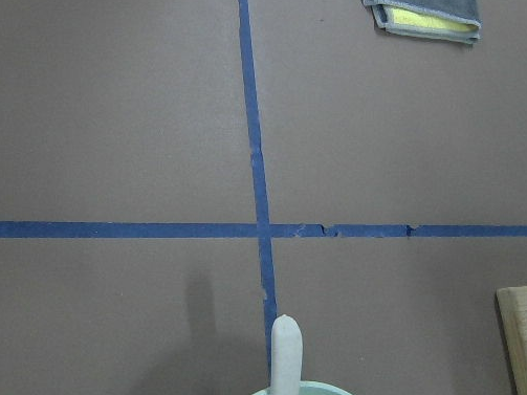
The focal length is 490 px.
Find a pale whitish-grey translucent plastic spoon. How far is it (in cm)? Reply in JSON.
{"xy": [286, 335], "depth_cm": 25.5}
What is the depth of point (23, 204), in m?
0.294
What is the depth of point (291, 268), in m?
0.344
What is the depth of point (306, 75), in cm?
39.7
